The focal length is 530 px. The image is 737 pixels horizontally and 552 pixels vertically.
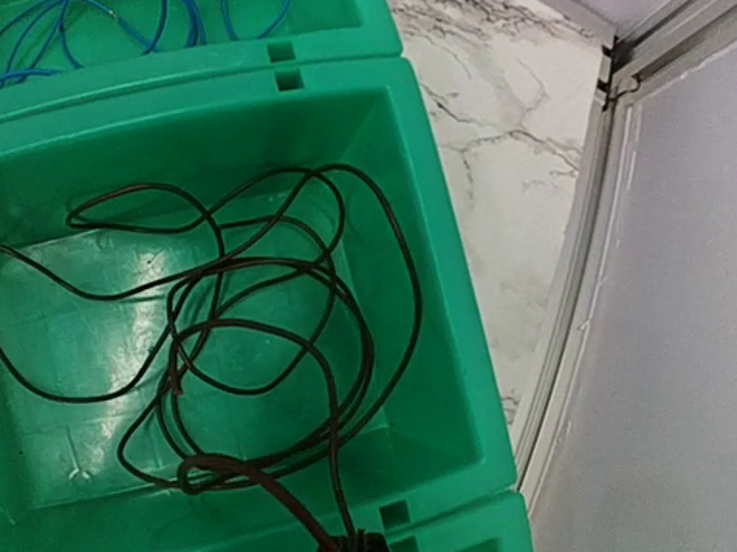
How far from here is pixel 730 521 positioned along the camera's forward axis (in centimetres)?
15.1

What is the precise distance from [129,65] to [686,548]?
9.75 inches

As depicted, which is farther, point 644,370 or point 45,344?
point 644,370

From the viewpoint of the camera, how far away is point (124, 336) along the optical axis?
179mm

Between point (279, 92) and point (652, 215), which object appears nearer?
point (279, 92)

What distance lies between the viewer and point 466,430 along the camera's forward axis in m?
0.13

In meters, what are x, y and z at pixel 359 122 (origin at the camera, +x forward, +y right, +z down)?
(0.153, -0.002, -0.045)

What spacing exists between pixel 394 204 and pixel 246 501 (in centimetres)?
9.4

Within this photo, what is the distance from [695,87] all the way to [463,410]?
0.855 ft

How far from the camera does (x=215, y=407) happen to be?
18.4cm

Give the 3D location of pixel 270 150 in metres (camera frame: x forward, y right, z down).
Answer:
(0.157, -0.030, -0.038)

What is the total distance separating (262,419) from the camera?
0.616 feet

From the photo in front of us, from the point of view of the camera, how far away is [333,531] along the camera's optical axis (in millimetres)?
115

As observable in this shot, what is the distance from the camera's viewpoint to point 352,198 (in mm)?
184

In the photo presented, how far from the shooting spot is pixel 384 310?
0.18 metres

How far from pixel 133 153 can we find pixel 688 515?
0.23m

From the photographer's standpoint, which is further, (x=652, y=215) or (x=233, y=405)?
(x=652, y=215)
